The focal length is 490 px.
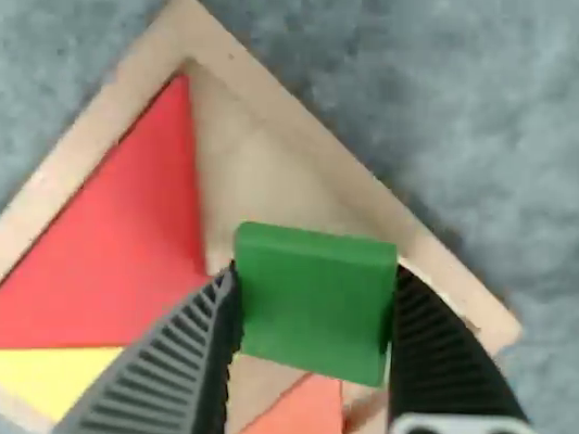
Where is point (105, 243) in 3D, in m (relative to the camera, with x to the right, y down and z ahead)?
(-0.046, 0.007, 0.126)

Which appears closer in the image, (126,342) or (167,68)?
(167,68)

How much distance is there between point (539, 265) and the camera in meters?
0.133

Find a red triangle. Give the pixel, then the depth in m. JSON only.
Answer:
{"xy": [115, 245], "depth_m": 0.126}

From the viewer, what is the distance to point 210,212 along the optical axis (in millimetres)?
128

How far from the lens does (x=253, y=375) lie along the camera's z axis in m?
0.141

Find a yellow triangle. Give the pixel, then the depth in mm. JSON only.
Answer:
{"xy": [43, 377], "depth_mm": 146}

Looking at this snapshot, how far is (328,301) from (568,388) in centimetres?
8.8

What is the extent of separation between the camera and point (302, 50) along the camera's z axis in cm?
11.2

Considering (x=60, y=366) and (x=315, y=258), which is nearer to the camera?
(x=315, y=258)

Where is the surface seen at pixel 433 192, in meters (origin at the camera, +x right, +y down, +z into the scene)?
(0.037, -0.006, 0.126)

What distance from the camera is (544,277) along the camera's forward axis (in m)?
0.135

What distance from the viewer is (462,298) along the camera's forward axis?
0.130 m

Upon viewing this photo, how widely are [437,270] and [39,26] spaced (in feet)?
0.364

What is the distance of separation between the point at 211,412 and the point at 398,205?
6.6cm

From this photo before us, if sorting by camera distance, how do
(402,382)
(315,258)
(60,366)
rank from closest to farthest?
1. (402,382)
2. (315,258)
3. (60,366)

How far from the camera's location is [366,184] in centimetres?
11.8

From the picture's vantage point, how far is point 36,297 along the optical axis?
0.134 m

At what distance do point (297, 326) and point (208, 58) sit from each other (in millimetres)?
66

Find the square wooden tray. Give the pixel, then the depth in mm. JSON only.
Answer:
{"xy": [281, 120], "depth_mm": 117}
